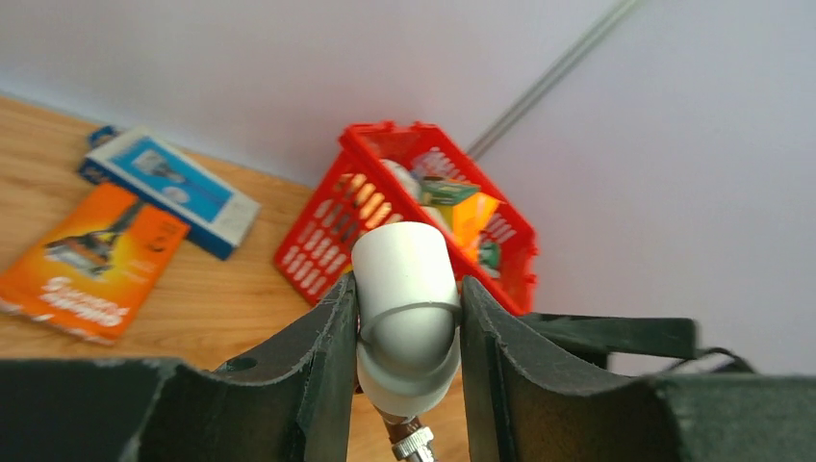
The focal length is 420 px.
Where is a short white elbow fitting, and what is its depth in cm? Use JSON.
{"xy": [400, 260], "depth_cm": 13.0}
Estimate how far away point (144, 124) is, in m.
0.606
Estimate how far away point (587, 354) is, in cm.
25.0
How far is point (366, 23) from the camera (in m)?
0.652
